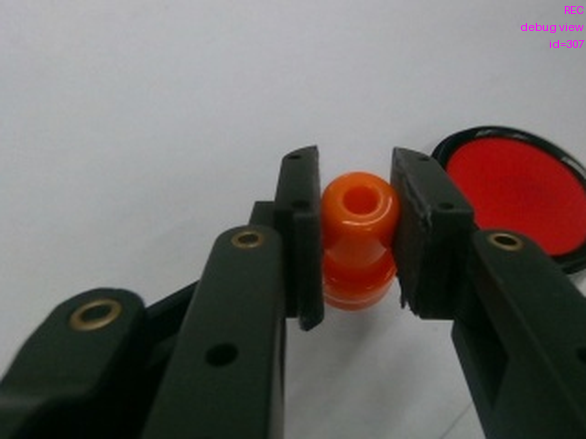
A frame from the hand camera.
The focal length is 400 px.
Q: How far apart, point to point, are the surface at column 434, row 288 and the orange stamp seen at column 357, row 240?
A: Around 2.2 centimeters, point to point.
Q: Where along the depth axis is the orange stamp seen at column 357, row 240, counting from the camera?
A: Its depth is about 9.6 centimeters.
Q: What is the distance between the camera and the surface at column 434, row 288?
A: Looks like 8.5 centimeters.
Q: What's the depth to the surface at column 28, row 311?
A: 12.2 centimeters or so.
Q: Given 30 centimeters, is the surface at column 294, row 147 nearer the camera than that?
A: Yes
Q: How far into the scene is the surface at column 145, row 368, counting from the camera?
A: I'd estimate 6.4 centimeters.
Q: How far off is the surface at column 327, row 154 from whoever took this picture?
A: It's roughly 16.3 centimeters from the lens.
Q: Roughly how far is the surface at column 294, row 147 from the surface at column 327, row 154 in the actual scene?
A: About 1.4 centimeters, straight-line.
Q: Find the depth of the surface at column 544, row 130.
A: 17.8 centimeters from the camera.
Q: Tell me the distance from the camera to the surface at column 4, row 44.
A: Its depth is about 19.1 centimeters.
